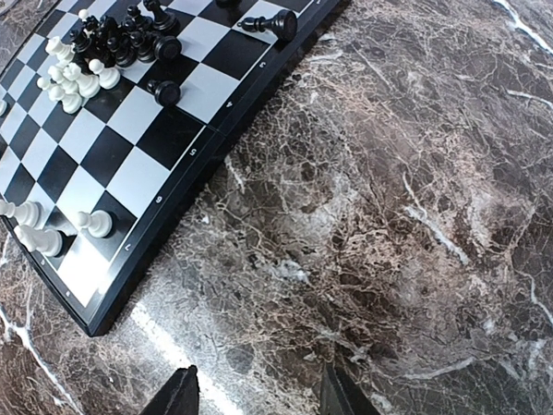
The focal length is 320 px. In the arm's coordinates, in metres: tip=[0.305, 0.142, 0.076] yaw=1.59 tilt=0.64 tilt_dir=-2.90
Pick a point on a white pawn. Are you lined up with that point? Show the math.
White pawn: at (99, 222)
Going straight down, the gripper lands at: (280, 343)
Error right in the image ≈ -0.099 m
Error up in the image ≈ 0.064 m
Image right, in the arm's axes = (cos(yaw), sin(yaw)) = (cos(1.59), sin(1.59)) = (-0.019, 1.000)
Image up, in the arm's axes = (-sin(yaw), cos(yaw)) = (-1.000, -0.019)
Move = error right · image right + error up · image up = -0.099 · (-0.019, 1.000) + 0.064 · (-1.000, -0.019) = (-0.062, -0.100) m
Target = tip + move = (0.305, 0.142) + (-0.062, -0.100) = (0.243, 0.042) m
Distance to move = √((-0.062)² + (-0.100)²) = 0.118 m
Lined up (within 0.02 m)? 0.118 ≥ 0.02, so no
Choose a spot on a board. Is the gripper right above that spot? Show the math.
Board: at (130, 157)
Going straight down, the gripper lands at: (280, 343)
Error right in the image ≈ -0.085 m
Error up in the image ≈ 0.104 m
Image right, in the arm's axes = (cos(yaw), sin(yaw)) = (cos(1.59), sin(1.59)) = (-0.019, 1.000)
Image up, in the arm's axes = (-sin(yaw), cos(yaw)) = (-1.000, -0.019)
Move = error right · image right + error up · image up = -0.085 · (-0.019, 1.000) + 0.104 · (-1.000, -0.019) = (-0.102, -0.087) m
Target = tip + move = (0.305, 0.142) + (-0.102, -0.087) = (0.203, 0.055) m
Distance to move = √((-0.102)² + (-0.087)²) = 0.134 m
Lined up (within 0.02 m)? 0.134 ≥ 0.02, so no
